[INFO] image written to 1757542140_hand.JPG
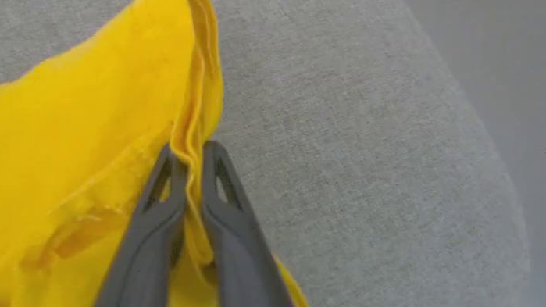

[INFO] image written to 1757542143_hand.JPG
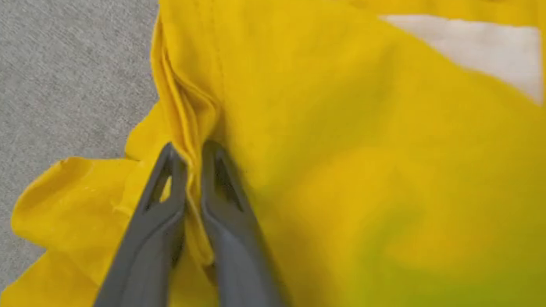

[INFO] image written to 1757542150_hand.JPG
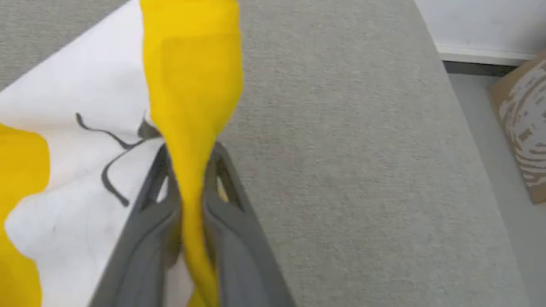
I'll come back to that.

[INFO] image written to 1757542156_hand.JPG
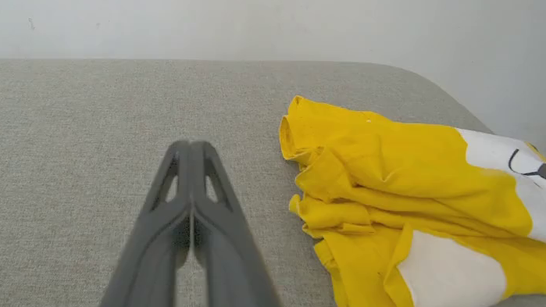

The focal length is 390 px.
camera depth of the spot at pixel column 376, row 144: 25.8 centimeters
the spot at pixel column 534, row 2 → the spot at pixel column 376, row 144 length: 59.1 centimeters
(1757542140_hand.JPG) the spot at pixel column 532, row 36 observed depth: 67.9 centimeters
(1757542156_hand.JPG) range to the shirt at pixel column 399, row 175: 25.4 centimeters
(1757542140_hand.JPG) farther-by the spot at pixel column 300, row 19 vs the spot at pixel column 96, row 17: 3.4 centimeters
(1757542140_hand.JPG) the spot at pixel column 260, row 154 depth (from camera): 16.5 centimeters
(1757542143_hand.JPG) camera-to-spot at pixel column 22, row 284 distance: 11.4 centimeters
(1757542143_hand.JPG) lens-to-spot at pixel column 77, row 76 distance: 12.9 centimeters
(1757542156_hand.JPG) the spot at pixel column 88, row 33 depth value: 55.7 centimeters
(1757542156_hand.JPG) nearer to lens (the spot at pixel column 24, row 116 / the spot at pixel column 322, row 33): the spot at pixel column 24, row 116
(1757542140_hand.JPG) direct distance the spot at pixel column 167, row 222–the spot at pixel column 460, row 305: 15.1 centimeters
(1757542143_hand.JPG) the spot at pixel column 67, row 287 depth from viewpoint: 11.4 centimeters
